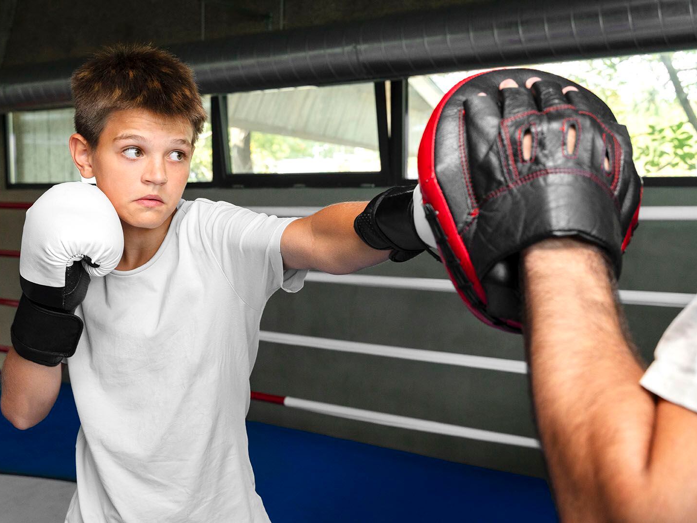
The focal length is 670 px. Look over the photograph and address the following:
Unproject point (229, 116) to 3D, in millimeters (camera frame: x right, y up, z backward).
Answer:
(-806, 979, -4599)

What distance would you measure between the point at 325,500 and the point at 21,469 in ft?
4.60

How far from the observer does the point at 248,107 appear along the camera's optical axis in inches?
176

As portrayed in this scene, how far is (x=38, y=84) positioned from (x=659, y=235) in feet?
12.4

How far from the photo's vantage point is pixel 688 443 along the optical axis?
0.41 meters

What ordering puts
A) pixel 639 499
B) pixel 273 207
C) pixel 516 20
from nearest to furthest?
pixel 639 499, pixel 273 207, pixel 516 20

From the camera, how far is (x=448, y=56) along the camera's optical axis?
3.03 m

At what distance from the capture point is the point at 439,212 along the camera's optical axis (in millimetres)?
657

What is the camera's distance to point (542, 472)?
10.8 feet

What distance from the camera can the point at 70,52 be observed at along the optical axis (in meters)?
5.20

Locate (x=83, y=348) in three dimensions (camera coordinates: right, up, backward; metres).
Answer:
(-0.52, -0.17, -1.36)

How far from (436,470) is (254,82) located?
2192 mm

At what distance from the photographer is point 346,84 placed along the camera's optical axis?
13.4 ft

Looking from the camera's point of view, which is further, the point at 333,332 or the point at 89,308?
the point at 333,332

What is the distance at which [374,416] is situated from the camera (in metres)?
2.32

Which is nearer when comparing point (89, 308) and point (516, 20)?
point (89, 308)

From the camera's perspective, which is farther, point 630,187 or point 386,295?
point 386,295

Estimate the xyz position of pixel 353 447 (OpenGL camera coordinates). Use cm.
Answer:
(2, -92, -333)

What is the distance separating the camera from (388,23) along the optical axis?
316 centimetres

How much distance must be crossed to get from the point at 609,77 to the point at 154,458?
9.34 feet

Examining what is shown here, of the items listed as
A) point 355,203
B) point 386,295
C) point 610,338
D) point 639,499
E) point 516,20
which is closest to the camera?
point 639,499

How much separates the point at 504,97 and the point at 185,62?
352 centimetres

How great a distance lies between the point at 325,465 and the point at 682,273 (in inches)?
72.7
